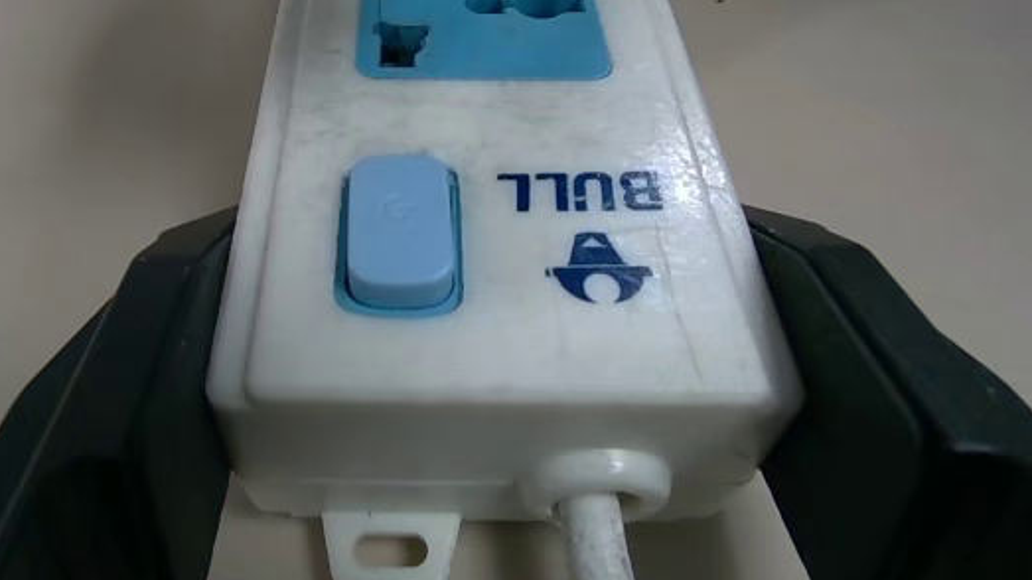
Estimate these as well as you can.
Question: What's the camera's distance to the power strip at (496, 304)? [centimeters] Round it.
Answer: 8

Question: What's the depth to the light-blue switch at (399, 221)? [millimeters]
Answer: 81

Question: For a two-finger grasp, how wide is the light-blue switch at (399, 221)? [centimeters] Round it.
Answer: 1

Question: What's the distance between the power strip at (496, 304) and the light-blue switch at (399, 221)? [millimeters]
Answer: 13

